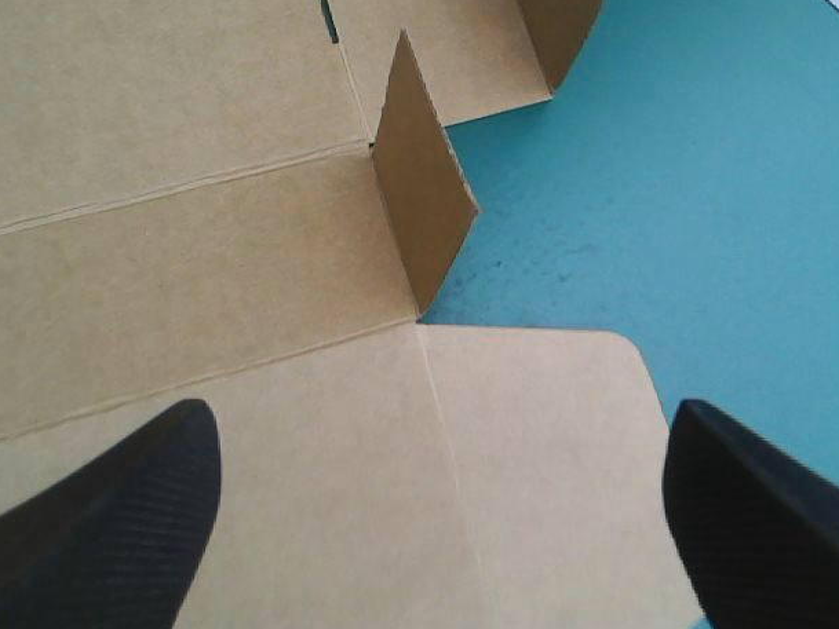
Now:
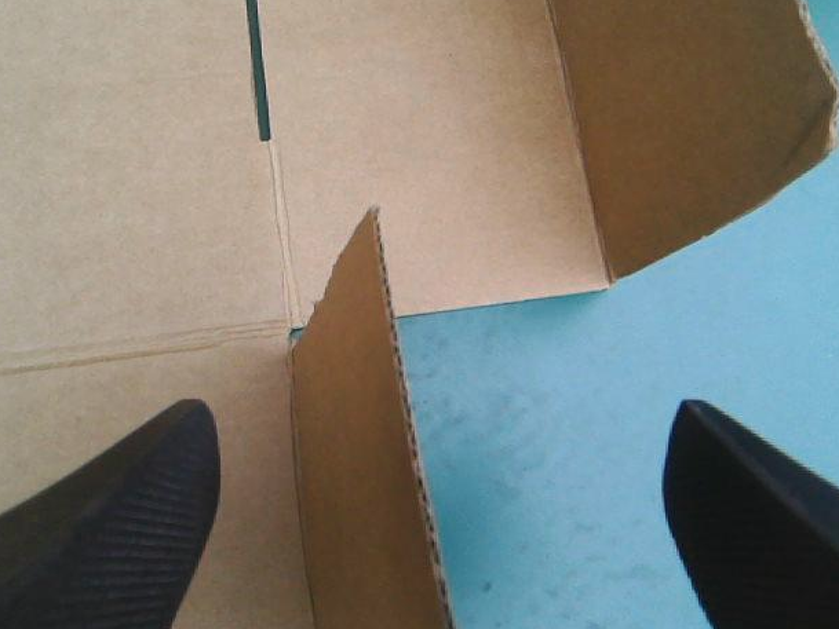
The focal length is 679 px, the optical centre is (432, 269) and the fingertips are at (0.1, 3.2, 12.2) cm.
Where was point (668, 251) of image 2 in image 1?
[573, 58]
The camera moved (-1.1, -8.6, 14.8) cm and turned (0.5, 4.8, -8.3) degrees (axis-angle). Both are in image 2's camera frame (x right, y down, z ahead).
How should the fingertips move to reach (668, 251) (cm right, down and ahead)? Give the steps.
Same point in image 1: (573, 58)
Lens distortion: small
With the camera's turn undone = (573, 58) rotated by (-0.5, -4.8, 8.3) degrees = (542, 86)
Parallax in y = 86 − 251 = -165 px
Pixels from centre = 86 − 269 = -183 px
Depth = (focal length × move down − pixels from centre × move ahead) ÷ parallax = (679 × (-8.6) − (-183) × 14.8) ÷ (-165) = (-5839.4 − (-2708.4)) ÷ (-165) = -3131 ÷ (-165) = 19.0 cm
Right of the camera = (x − centre x) × depth ÷ focal length = (668 − 432) × 19.0 ÷ 679 = 6.6 cm
Down from the camera = (y − centre y) × depth ÷ focal length = (251 − 269) × 19.0 ÷ 679 = -0.5 cm
Offset = (right, down, depth) − fingertips = (6.6, -0.5, 19.0) − (0.1, 3.2, 12.2) = (6.5, -3.7, 6.8) cm
Between the fingers? no
